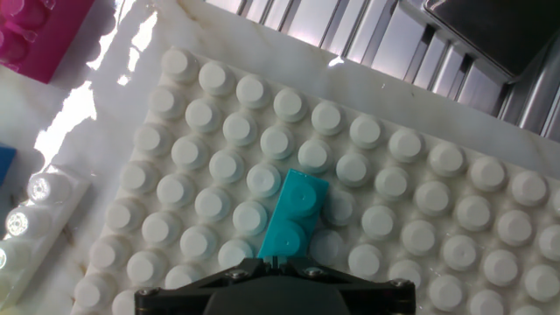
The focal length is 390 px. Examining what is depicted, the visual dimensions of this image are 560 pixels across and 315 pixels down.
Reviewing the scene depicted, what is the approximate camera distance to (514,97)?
347 millimetres

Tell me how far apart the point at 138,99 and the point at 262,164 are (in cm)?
13.5

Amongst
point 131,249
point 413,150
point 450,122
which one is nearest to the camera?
point 413,150

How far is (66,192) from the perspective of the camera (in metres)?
0.33

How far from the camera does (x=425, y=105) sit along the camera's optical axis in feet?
1.13

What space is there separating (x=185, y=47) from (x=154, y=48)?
0.094ft

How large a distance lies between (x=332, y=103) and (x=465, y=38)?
5.15 inches

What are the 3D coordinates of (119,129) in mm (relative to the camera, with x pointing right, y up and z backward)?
(-146, 22, -355)

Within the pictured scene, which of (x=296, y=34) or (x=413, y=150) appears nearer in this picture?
(x=413, y=150)

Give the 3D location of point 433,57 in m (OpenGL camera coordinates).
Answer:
(0.134, 0.086, -0.352)

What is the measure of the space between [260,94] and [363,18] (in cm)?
12.5

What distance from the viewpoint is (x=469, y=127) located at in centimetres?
34.3

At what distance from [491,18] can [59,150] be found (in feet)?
1.29

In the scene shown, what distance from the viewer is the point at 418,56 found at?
35.2 cm

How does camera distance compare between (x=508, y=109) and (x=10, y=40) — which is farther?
(x=508, y=109)

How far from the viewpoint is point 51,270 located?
1.147ft

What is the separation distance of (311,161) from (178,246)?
12.7 cm

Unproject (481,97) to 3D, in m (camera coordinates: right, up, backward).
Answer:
(0.175, 0.050, -0.348)

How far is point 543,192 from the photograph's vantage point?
29.4 centimetres

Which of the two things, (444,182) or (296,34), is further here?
(296,34)

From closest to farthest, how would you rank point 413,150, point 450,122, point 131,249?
point 413,150
point 131,249
point 450,122

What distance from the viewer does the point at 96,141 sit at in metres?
0.35

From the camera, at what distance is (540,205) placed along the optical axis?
30.0 centimetres
